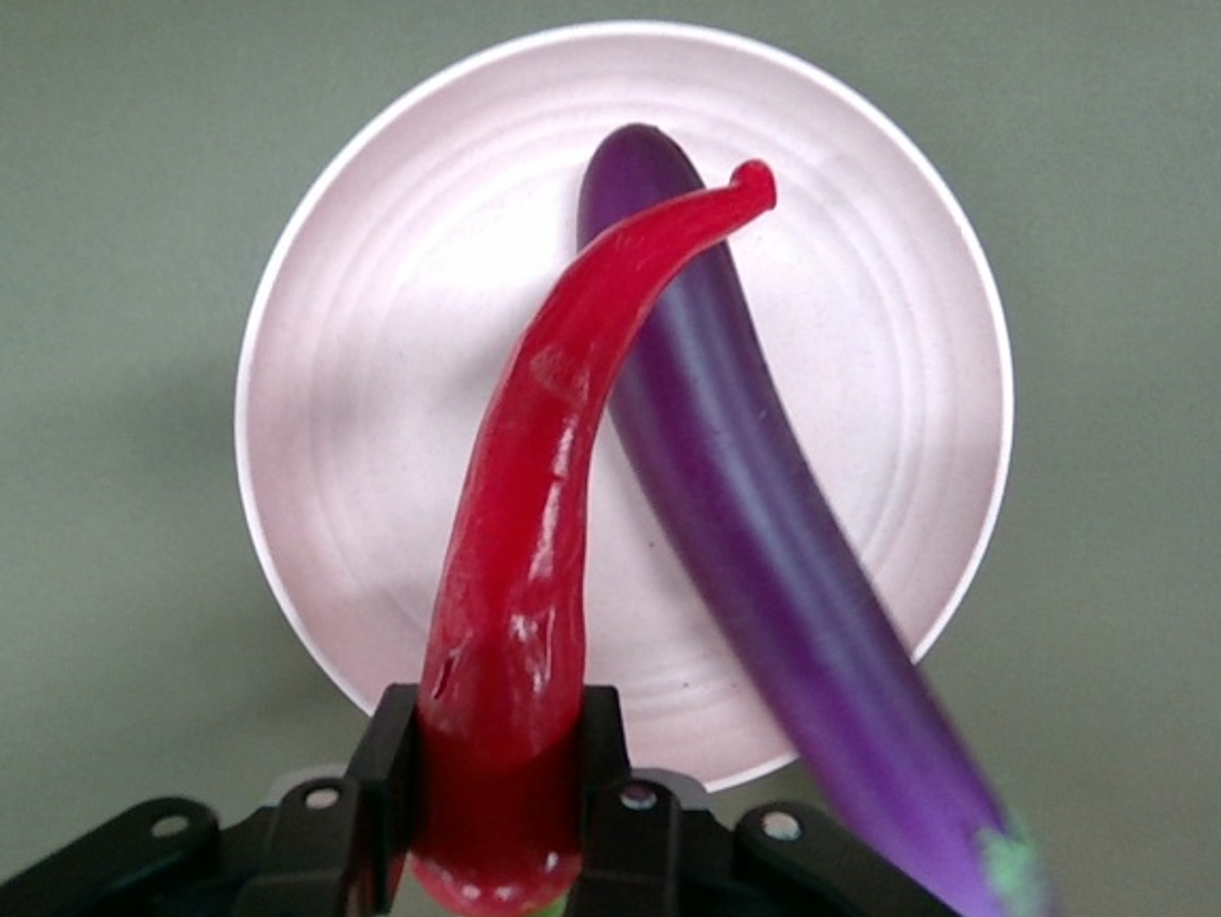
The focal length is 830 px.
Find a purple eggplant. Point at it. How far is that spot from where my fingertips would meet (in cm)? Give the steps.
Where the fingertips would meet: pixel (499, 731), depth ≈ 16.4 cm
Purple eggplant: pixel (698, 411), depth ≈ 17.6 cm
Forward = object depth - fingertip depth = 17.6 - 16.4 = 1.2 cm
Right of the fingertips ≈ 4.2 cm
Down from the fingertips ≈ -6.4 cm
Straight-line distance = √(forward² + right² + down²) = √(1.2² + 4.2² + (-6.4)²) = 7.7 cm
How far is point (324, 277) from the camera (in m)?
0.198
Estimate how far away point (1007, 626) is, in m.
0.244
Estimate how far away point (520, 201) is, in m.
0.213
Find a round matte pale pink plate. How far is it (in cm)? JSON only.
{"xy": [428, 241], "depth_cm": 21.1}
